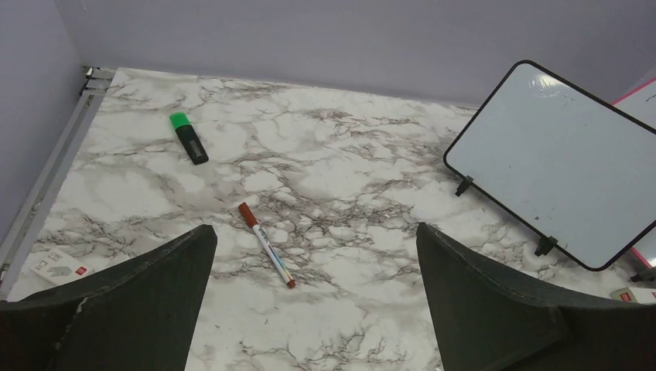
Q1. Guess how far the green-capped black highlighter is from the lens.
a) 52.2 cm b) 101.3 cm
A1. a

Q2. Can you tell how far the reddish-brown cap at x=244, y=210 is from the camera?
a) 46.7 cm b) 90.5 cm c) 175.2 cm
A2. a

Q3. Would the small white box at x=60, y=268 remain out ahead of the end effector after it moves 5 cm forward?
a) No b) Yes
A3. b

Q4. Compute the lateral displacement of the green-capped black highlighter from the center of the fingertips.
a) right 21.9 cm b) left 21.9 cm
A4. b

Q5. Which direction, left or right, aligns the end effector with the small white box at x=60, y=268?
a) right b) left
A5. b

